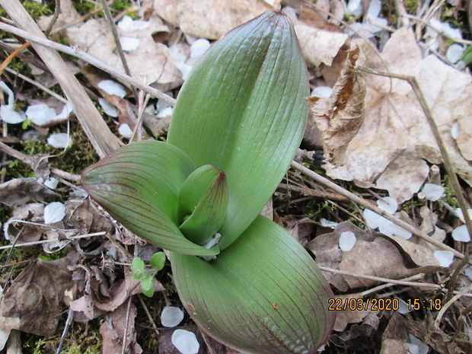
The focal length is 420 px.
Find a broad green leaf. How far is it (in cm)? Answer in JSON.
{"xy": [245, 114], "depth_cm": 18.0}
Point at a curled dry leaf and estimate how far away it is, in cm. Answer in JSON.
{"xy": [340, 111], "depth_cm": 21.0}
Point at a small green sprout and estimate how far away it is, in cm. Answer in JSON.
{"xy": [148, 272], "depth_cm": 18.6}
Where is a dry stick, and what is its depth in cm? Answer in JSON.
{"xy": [372, 207], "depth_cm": 21.0}
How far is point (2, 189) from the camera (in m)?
0.216
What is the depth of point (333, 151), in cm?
21.4
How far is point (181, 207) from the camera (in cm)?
18.0
